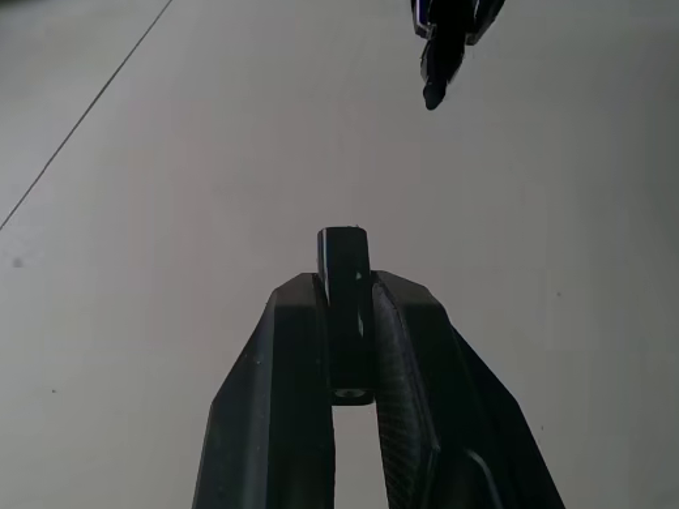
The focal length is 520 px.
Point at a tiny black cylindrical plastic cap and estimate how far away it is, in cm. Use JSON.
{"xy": [342, 277], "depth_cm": 9.5}
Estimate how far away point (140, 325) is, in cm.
19.0
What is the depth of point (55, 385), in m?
0.177
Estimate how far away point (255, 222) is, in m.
0.219
